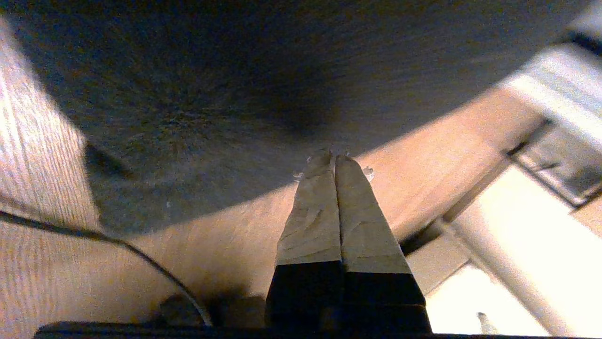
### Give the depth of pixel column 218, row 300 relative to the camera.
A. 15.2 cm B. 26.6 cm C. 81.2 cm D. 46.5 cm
C. 81.2 cm

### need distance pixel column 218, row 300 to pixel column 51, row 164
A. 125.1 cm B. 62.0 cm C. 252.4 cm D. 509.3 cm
B. 62.0 cm

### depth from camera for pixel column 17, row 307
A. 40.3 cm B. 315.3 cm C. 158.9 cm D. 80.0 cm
A. 40.3 cm

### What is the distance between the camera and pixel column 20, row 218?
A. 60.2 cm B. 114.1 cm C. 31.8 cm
C. 31.8 cm

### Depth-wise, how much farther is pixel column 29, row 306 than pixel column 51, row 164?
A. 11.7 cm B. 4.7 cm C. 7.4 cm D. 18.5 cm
A. 11.7 cm

